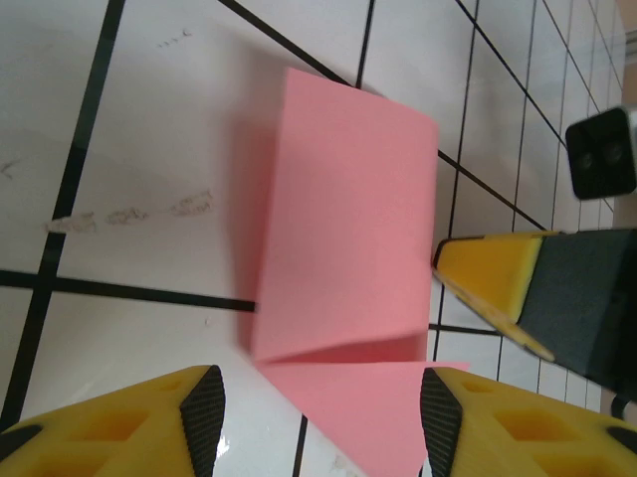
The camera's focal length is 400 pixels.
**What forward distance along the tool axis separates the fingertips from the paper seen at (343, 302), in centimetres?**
6.3 centimetres.

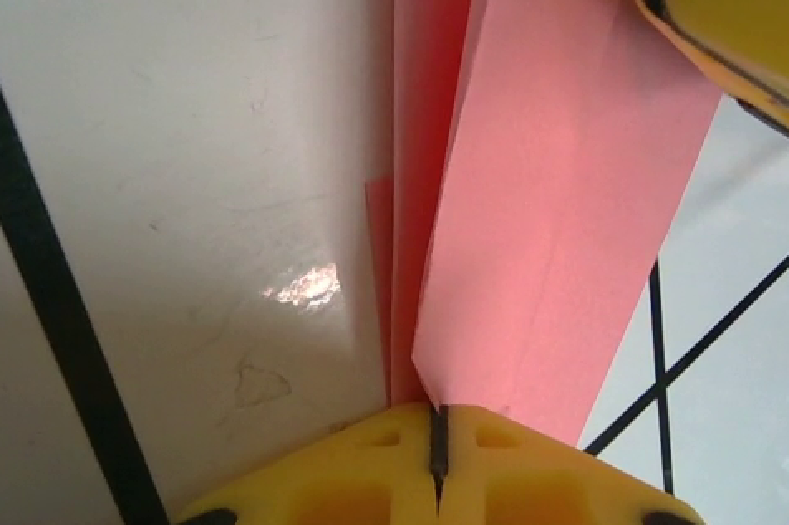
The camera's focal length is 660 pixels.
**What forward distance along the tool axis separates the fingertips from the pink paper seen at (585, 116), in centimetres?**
2.6 centimetres.

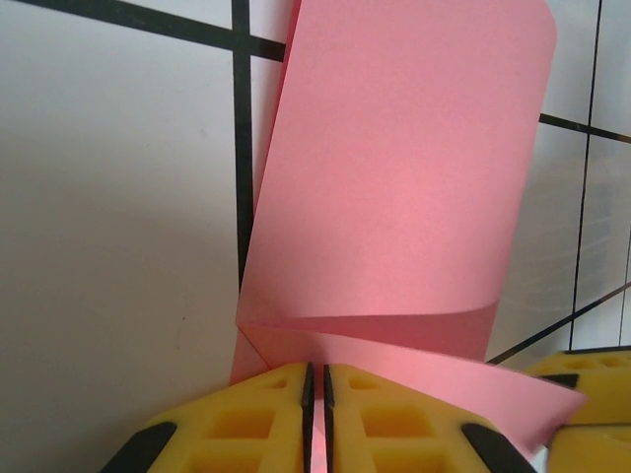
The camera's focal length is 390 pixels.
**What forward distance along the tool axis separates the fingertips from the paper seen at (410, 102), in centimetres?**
4.5 centimetres.

